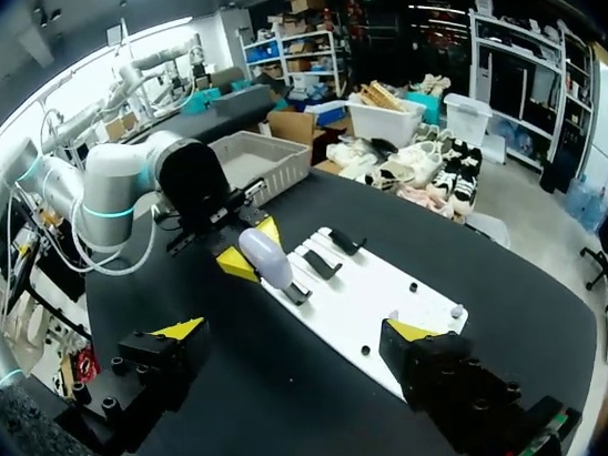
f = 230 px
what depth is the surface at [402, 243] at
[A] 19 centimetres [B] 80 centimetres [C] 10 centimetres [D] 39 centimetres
D
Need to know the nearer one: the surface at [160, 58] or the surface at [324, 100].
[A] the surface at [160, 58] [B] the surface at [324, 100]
A
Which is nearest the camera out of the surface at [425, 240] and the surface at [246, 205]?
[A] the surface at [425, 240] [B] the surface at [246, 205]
B
